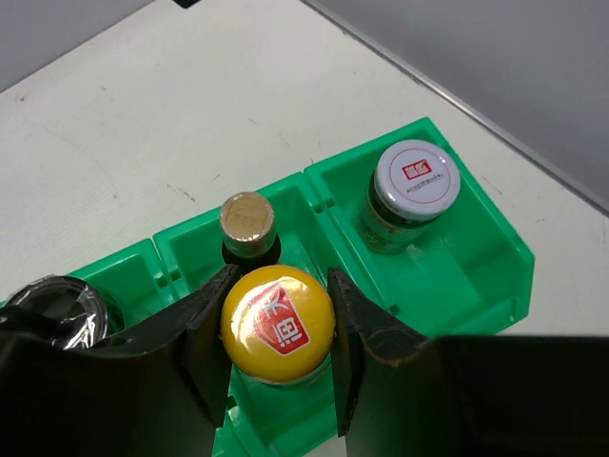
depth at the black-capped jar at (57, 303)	0.205m
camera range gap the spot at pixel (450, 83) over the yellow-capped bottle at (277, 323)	0.351m
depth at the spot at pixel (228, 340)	0.106m
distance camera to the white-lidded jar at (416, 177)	0.267m
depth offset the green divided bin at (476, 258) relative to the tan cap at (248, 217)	0.133m
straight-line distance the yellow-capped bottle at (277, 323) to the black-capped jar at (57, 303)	0.162m
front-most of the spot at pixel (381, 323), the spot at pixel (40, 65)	the spot at pixel (381, 323)
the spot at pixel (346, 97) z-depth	0.413m
